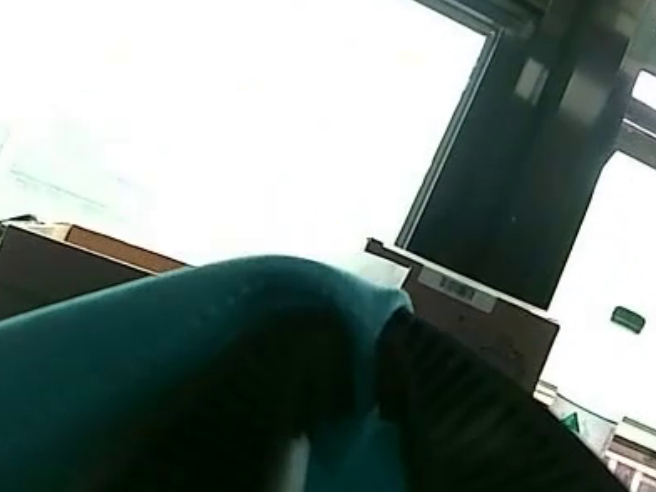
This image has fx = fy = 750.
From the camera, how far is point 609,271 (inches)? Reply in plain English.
The range from the camera to point 609,271 is 45.2 in.
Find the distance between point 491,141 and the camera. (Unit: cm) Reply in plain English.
Point 491,141 appears at a camera distance of 87.0 cm.
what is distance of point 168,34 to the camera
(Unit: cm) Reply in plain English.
From the lens, point 168,34 is about 103.0 cm away.
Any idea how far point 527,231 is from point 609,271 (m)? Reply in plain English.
The estimated distance from point 609,271 to point 527,231 is 0.378 m.
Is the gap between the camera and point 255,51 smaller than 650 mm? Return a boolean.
false
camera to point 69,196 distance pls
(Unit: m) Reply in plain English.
Point 69,196 sits 1.074 m from the camera.
